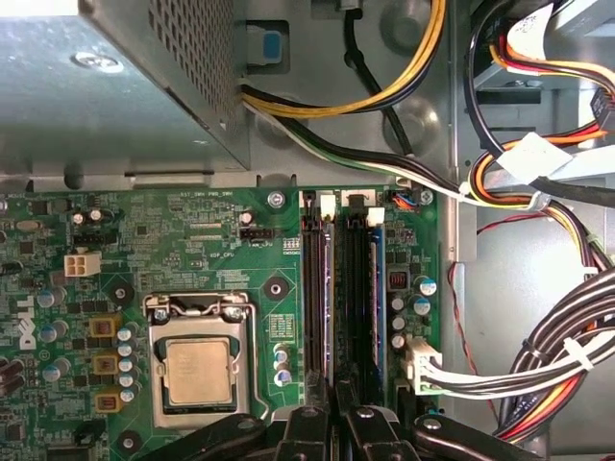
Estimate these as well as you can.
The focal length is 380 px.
### Please compute the straight-line distance between the spot at (x=250, y=53) and the spot at (x=112, y=266). In inches, please.
Straight line: 4.9 inches.

### Which has the lower depth value, the spot at (x=513, y=353) or the spot at (x=91, y=271)?
I'd say the spot at (x=91, y=271).

### How much is the distance from the spot at (x=513, y=353) to the spot at (x=91, y=271) (inches)?
Around 8.8 inches, point to point.

### Where along the depth axis is the spot at (x=250, y=53), counting from the camera (inches)?
Depth: 7.5 inches.

